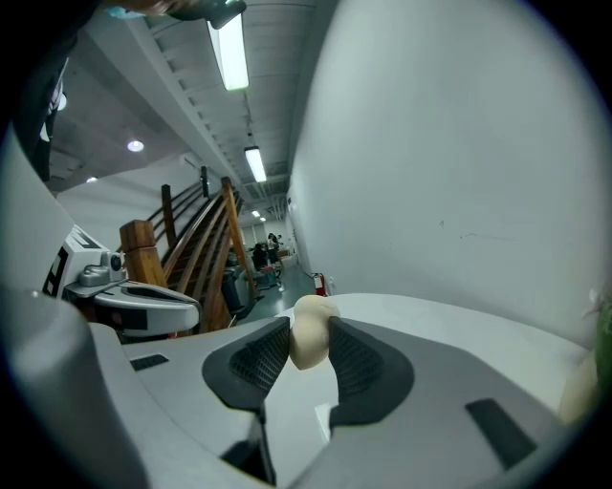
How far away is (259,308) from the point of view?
2260 millimetres

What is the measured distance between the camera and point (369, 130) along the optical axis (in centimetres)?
48.9

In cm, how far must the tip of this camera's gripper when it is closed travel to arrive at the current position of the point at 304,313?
1.4

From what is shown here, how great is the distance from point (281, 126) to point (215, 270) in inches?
90.76

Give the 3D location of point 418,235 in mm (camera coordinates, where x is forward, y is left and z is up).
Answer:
(424, -371, 42)

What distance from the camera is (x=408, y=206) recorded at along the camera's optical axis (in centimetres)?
43.6

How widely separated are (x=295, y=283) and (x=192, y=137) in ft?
10.320

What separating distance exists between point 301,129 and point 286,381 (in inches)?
78.88

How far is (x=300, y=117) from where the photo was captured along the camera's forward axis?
1.311 meters

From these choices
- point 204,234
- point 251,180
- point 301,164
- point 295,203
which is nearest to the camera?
point 204,234

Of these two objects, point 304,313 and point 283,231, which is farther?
point 283,231

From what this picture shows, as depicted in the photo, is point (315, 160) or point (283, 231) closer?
point (315, 160)

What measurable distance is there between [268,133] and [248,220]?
3.109 meters

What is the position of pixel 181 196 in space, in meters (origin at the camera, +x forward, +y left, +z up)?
(2.962, 3.377, 1.358)

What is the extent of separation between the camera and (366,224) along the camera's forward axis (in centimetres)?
73.2

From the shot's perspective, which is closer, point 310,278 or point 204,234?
point 204,234

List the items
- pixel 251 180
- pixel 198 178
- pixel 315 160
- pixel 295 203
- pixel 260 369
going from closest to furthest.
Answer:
pixel 260 369
pixel 315 160
pixel 295 203
pixel 251 180
pixel 198 178

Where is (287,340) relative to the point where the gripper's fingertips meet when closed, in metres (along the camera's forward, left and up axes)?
(0.001, 0.011, -0.024)

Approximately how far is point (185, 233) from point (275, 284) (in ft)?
8.110

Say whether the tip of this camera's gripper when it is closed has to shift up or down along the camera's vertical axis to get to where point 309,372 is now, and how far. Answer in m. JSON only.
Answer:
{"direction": "down", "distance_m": 0.205}

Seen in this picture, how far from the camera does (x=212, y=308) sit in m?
1.381

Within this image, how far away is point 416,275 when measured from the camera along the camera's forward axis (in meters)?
0.462

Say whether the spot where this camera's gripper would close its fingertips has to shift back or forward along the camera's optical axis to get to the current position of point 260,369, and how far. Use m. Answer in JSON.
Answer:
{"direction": "back", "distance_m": 0.040}

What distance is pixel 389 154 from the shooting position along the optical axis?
44.1cm

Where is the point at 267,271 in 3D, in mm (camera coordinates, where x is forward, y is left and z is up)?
(3193, 955, -550)

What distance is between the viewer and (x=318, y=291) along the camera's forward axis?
1906 mm

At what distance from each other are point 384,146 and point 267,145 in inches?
98.98
